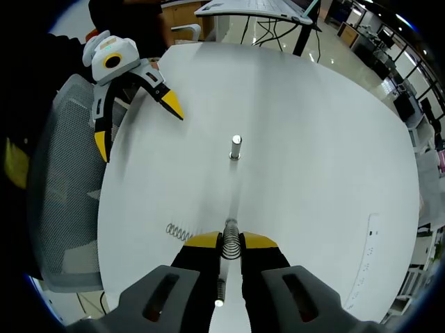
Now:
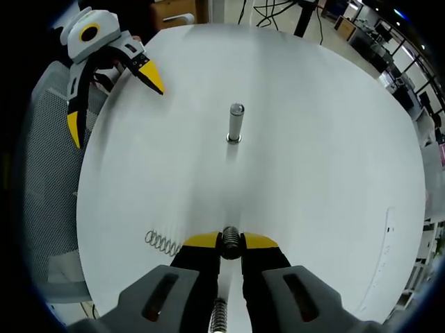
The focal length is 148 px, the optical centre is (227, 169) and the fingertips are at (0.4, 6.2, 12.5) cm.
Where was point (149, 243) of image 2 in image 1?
[168, 232]
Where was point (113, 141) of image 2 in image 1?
[136, 153]
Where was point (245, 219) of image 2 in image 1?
[245, 220]
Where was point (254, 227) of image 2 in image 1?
[254, 227]
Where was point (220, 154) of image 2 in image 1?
[224, 168]
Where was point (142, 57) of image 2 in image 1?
[163, 86]
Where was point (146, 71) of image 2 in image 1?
[168, 100]
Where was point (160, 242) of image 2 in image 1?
[177, 232]
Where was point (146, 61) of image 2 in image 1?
[167, 91]
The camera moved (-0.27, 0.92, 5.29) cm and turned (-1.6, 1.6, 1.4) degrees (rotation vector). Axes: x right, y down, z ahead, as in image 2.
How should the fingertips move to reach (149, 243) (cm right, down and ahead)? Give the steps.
In image 1: (168, 232)
Lens distortion: too large to triangulate
Estimated depth ~ 13.7 cm
Right of the camera ~ -9.1 cm
Down from the camera ~ 8.5 cm
From the fingertips = (right, down, depth) - fingertips = (-9.1, 8.5, 13.7) - (0.4, 6.2, 12.5) = (-9.5, 2.3, 1.2) cm
Between the fingers? no
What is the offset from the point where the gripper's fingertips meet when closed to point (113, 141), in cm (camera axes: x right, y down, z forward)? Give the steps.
In image 1: (136, 153)
Lens distortion: too large to triangulate
Estimated depth ~ 16.4 cm
Right of the camera ~ -16.6 cm
Down from the camera ~ -4.1 cm
From the fingertips = (right, down, depth) - fingertips = (-16.6, -4.1, 16.4) - (0.4, 6.2, 12.5) = (-17.0, -10.3, 3.9) cm
Between the fingers? no
